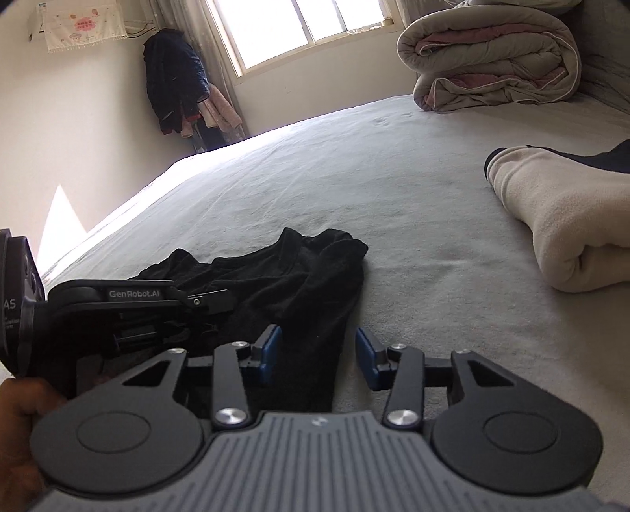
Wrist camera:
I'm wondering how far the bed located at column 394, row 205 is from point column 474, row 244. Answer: 10.7 cm
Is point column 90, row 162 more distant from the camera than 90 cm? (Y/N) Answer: Y
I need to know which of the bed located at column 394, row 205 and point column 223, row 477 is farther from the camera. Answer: the bed located at column 394, row 205
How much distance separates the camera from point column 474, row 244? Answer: 19.5 cm
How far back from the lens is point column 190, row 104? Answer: 190.5 cm
